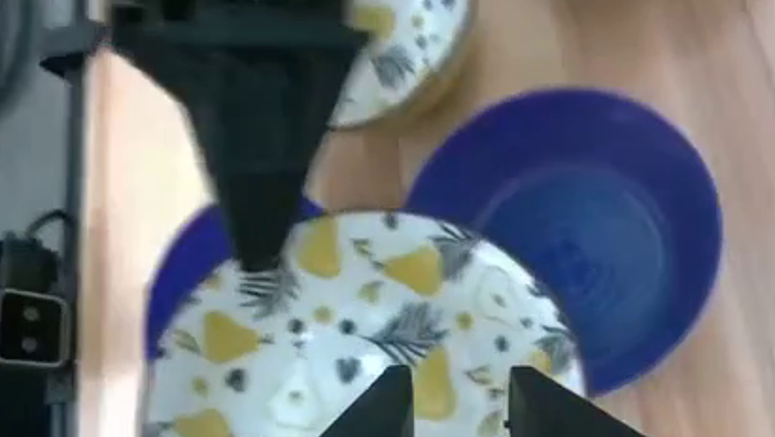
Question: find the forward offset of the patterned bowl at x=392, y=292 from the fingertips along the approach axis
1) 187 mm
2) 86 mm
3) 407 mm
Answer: 2

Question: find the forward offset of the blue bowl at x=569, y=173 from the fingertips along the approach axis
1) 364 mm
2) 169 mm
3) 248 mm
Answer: 2

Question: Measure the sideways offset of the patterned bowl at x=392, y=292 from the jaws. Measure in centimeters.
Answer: left: 1.4 cm

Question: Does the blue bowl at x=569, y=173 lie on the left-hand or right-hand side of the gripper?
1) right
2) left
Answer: 1

